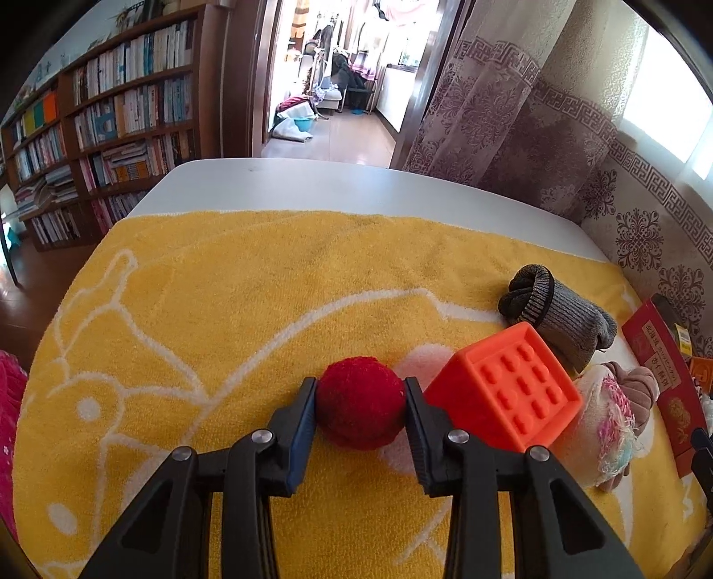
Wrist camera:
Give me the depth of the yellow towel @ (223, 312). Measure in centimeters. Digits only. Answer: 14.8
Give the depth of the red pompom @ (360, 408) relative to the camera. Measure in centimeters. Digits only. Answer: 9.5
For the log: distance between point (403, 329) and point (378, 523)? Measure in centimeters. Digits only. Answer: 10.9
